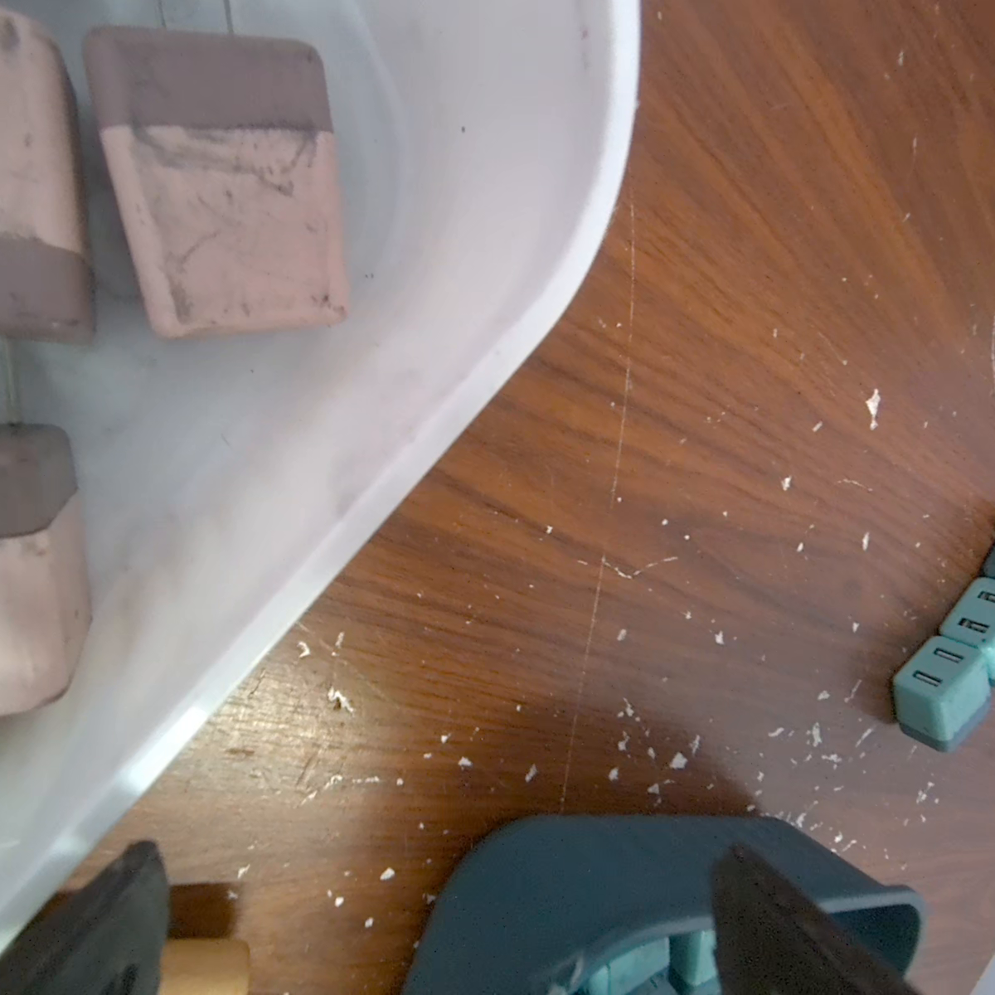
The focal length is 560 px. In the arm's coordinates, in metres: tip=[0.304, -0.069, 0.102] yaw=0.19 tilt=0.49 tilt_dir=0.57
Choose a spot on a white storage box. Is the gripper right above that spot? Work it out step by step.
White storage box: pixel (445, 98)
Going straight down, the gripper lands at: (310, 631)
Error right in the picture ≈ 0.032 m
Error up in the picture ≈ 0.125 m
Picture right, in the arm's axes = (cos(yaw), sin(yaw)) = (cos(0.19), sin(0.19)) = (0.982, 0.189)
Picture up, in the arm's axes = (-sin(yaw), cos(yaw)) = (-0.189, 0.982)
Move = error right · picture right + error up · picture up = 0.032 · (0.982, 0.189) + 0.125 · (-0.189, 0.982) = (0.008, 0.129) m
Goal = tip + move = (0.304, -0.069) + (0.008, 0.129) = (0.312, 0.060) m
Length of the move = √(0.008² + 0.129²) = 0.129 m
Lined up (within 0.02 m)? 0.129 ≥ 0.02, so no
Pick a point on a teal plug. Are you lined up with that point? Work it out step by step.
Teal plug: pixel (992, 619)
Going straight down, the gripper lands at: (310, 631)
Error right in the picture ≈ 0.358 m
Error up in the picture ≈ -0.057 m (as if seen from straight overhead; perspective puts the point's pixel above the landing spot)
Picture right, in the arm's axes = (cos(yaw), sin(yaw)) = (cos(0.19), sin(0.19)) = (0.982, 0.189)
Picture up, in the arm's axes = (-sin(yaw), cos(yaw)) = (-0.189, 0.982)
Move = error right · picture right + error up · picture up = 0.358 · (0.982, 0.189) + (-0.057) · (-0.189, 0.982) = (0.362, 0.012) m
Goal = tip + move = (0.304, -0.069) + (0.362, 0.012) = (0.666, -0.057) m
Length of the move = √(0.362² + 0.012²) = 0.362 m
Lined up (within 0.02 m)? 0.362 ≥ 0.02, so no
